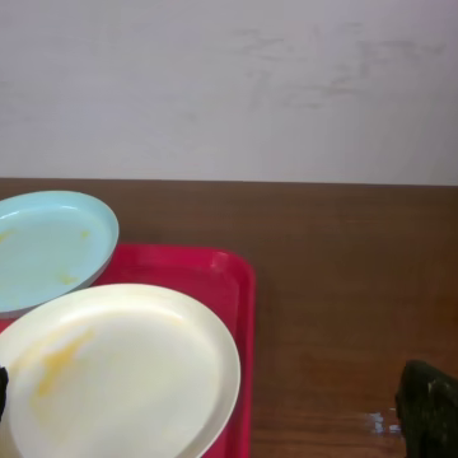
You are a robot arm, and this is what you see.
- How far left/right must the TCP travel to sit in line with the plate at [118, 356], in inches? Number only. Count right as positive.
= -2.5
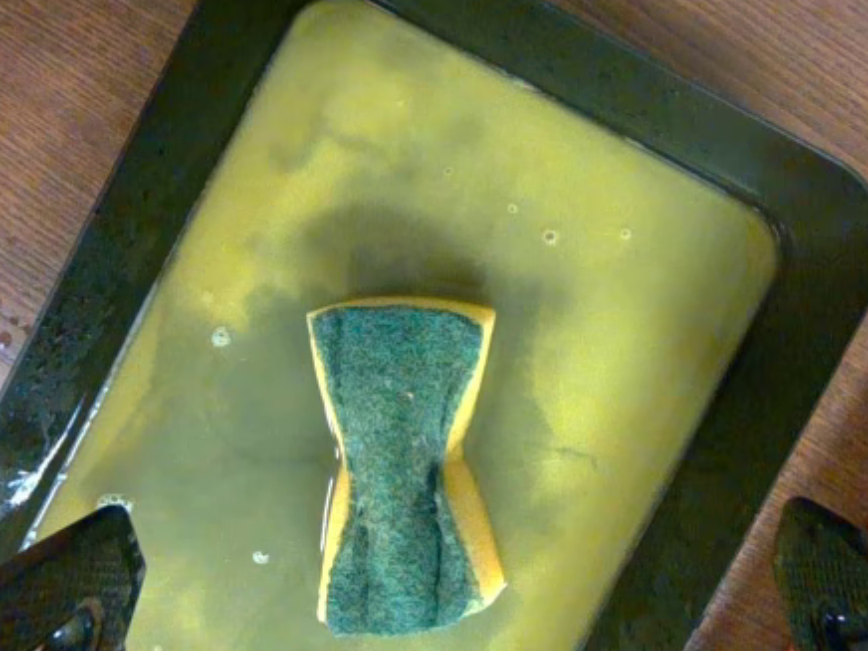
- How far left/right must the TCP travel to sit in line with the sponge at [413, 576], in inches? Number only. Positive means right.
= -0.5
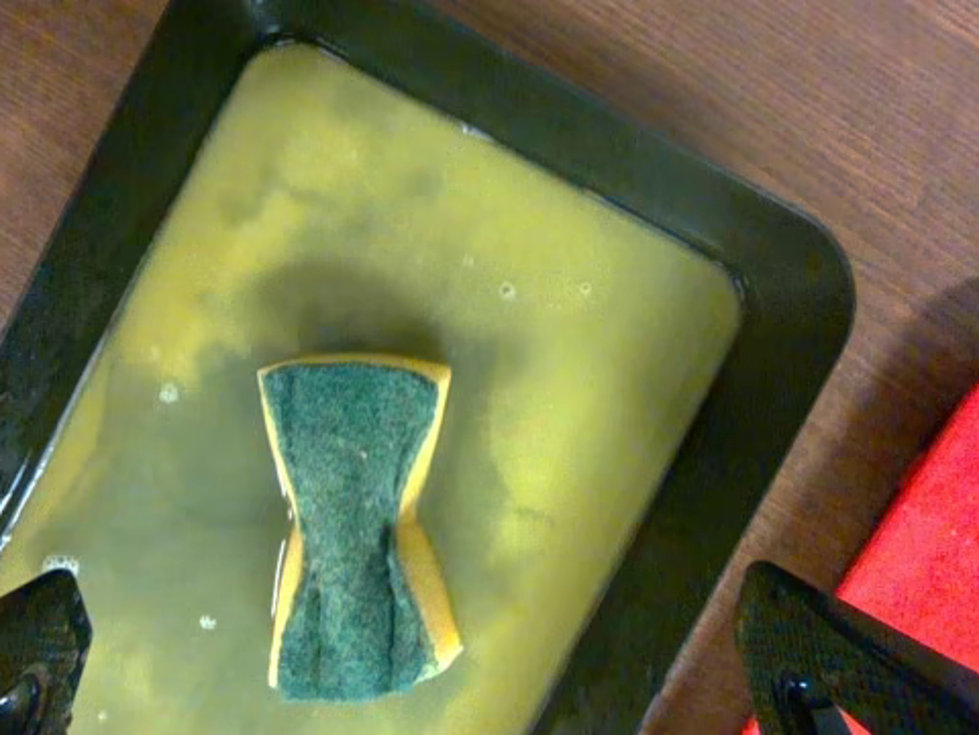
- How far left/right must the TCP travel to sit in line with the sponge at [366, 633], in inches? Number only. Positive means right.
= -0.5
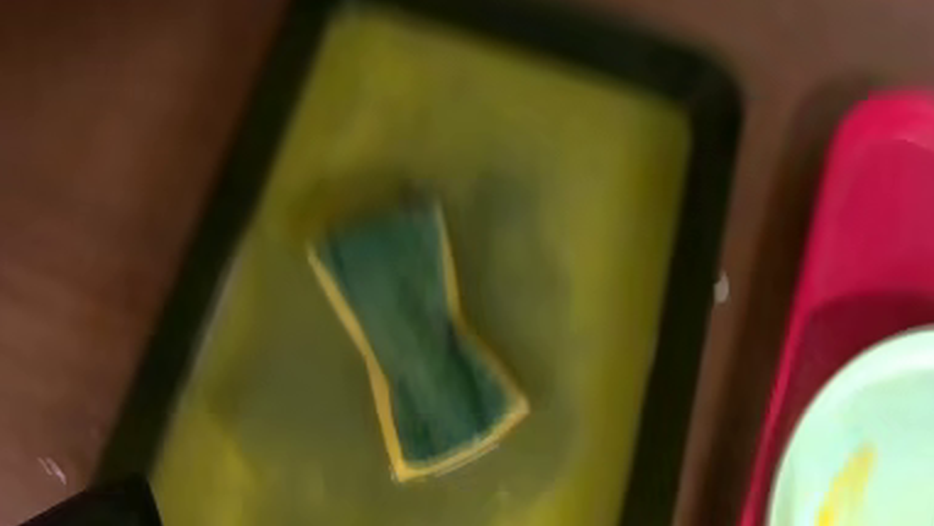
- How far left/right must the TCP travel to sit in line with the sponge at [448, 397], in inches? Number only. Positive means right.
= -1.5
